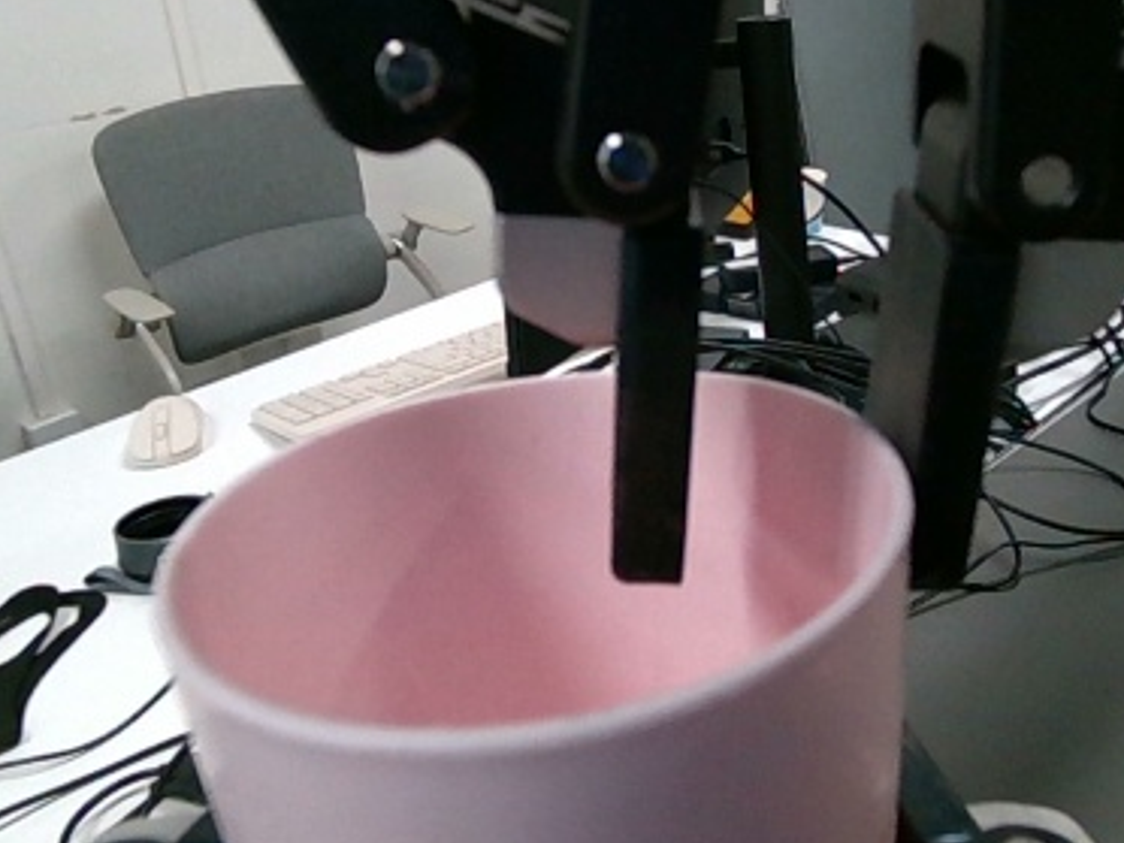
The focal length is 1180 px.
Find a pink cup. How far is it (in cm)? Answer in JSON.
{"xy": [557, 808], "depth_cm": 7.6}
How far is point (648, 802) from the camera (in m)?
0.077
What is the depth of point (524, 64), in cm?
10.8
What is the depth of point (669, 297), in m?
0.110
